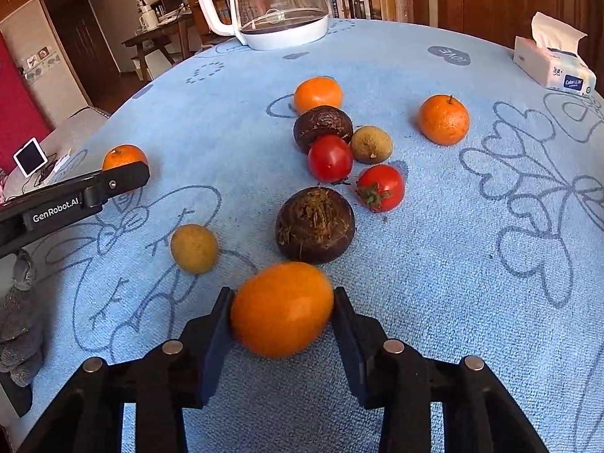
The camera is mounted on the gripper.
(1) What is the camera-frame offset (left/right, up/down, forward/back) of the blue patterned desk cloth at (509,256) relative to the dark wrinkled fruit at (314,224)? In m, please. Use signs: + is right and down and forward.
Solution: (+0.110, +0.018, -0.016)
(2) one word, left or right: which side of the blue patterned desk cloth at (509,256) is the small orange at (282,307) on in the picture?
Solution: left
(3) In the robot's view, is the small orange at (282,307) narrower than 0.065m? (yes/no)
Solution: yes
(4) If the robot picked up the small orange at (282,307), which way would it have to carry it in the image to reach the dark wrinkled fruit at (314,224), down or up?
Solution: up
